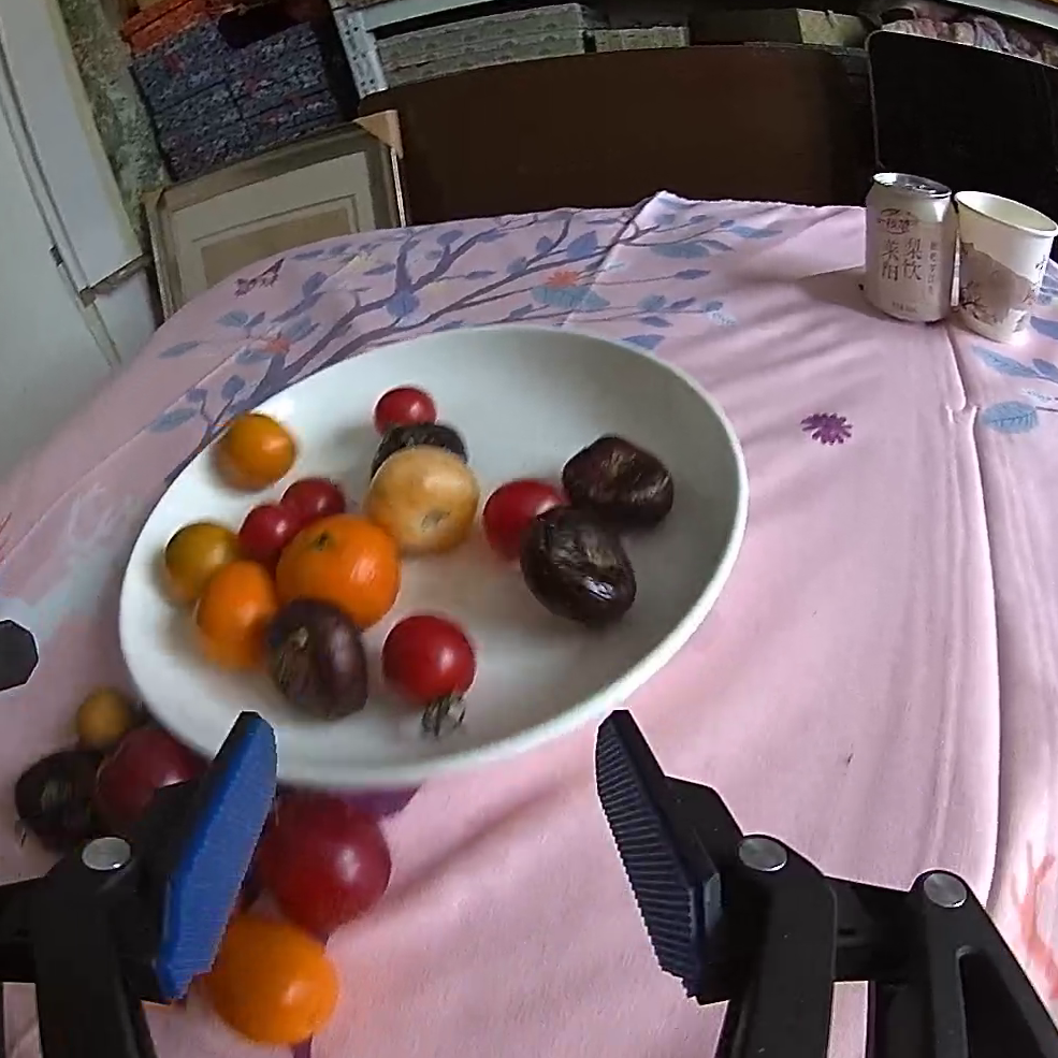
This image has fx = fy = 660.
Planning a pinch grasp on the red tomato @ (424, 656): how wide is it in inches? 1.1 inches
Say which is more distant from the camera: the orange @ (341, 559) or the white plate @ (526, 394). the white plate
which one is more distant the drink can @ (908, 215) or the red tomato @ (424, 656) the drink can
